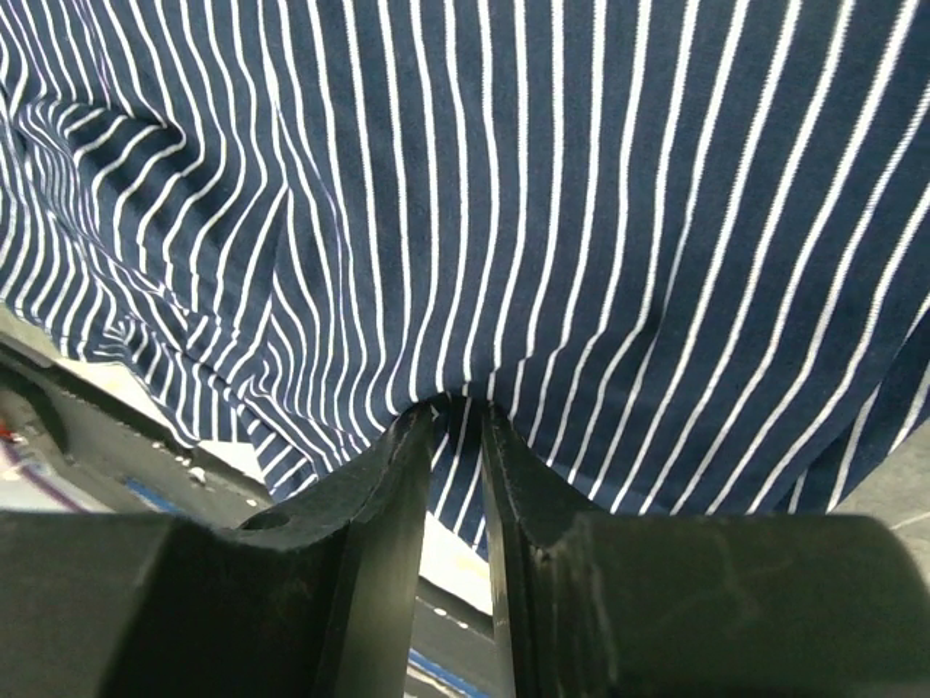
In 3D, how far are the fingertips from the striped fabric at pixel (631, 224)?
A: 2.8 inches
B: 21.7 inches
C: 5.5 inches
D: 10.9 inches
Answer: A
